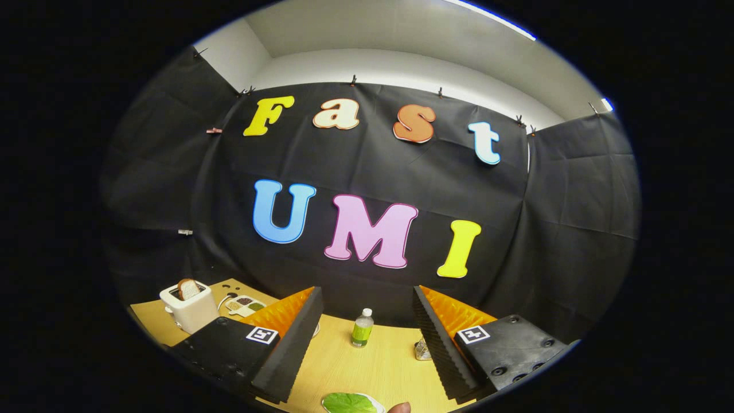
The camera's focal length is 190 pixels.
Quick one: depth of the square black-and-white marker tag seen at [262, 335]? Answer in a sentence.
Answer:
The square black-and-white marker tag seen at [262, 335] sits about 0.054 metres away.
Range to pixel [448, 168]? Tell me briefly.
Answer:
Somewhere near 0.727 metres.
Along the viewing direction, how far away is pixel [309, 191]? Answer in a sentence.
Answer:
I'd estimate 0.764 metres.
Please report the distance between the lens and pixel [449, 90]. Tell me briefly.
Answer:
Maybe 0.767 metres.
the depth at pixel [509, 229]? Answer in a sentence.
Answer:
It's about 0.711 metres away.
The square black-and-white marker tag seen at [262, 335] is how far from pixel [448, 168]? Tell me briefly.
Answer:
Close to 0.819 metres.
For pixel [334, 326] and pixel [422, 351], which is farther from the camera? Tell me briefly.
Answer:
Probably pixel [334, 326].
